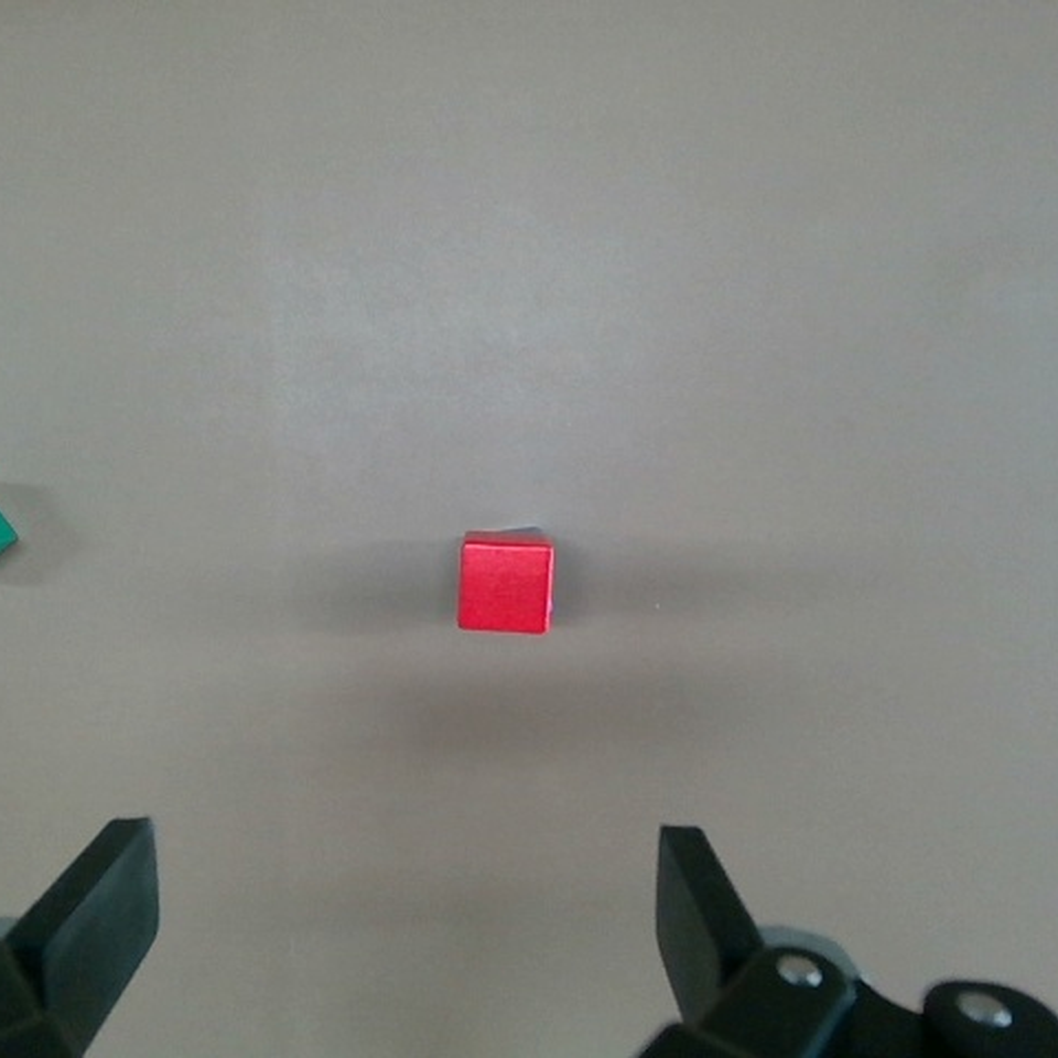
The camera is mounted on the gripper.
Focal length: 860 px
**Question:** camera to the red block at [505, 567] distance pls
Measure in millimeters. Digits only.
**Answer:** 465

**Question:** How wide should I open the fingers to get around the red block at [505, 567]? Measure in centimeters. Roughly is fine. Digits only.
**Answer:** 5

